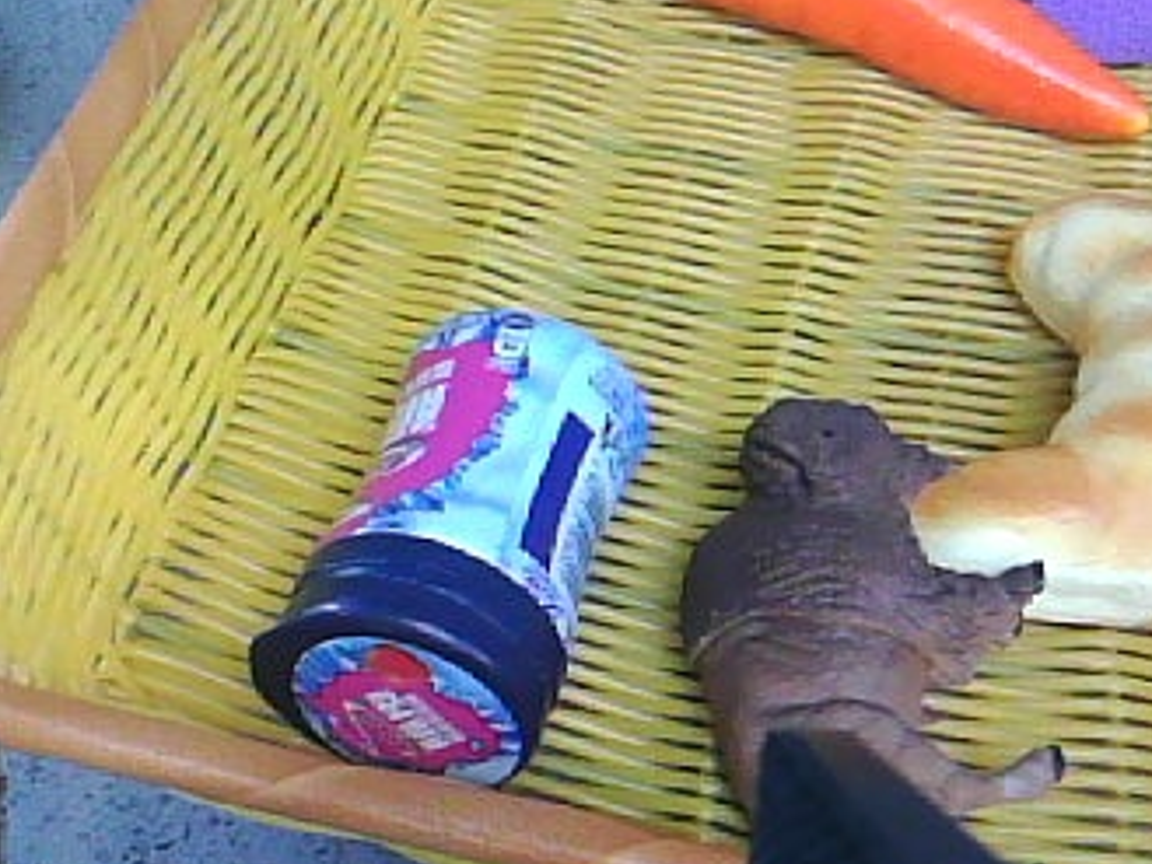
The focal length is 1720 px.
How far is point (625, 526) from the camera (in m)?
0.341
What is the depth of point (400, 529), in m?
0.281
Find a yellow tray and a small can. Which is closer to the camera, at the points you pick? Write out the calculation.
Yellow tray: pixel (393, 103), depth ≈ 42.7 cm
Small can: pixel (414, 652), depth ≈ 26.9 cm
Comparison: 26.9 < 42.7
Closer to the camera: small can
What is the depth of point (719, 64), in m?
0.439
